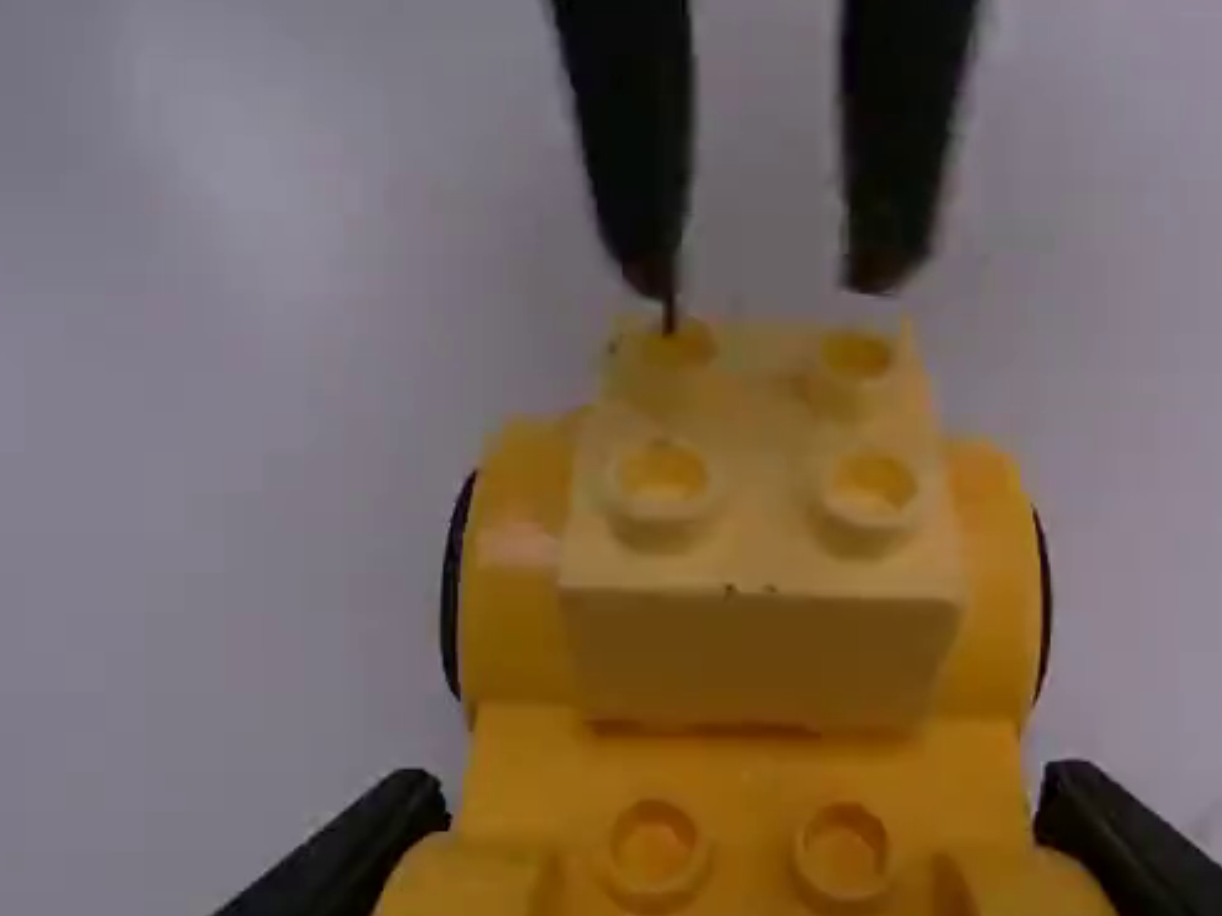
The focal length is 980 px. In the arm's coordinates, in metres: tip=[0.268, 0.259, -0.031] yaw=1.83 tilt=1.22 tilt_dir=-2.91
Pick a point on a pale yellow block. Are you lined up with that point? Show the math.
Pale yellow block: at (762, 650)
Going straight down, the gripper lands at: (751, 822)
Gap right in the image ≈ -0.001 m
Gap up in the image ≈ 0.005 m
Image right, in the arm's axes = (cos(yaw), sin(yaw)) = (cos(1.83), sin(1.83)) = (-0.256, 0.967)
Image up, in the arm's axes = (-sin(yaw), cos(yaw)) = (-0.967, -0.256)
Move = gap right × image right + gap up × image up = -0.001 × (-0.256, 0.967) + 0.005 × (-0.967, -0.256) = (-0.005, -0.002) m
Goal = tip + move = (0.268, 0.259) + (-0.005, -0.002) = (0.263, 0.257) m
Length of the move = √((-0.005)² + (-0.002)²) = 0.005 m
Lined up (within 0.02 m)? 0.005 < 0.02, so yes
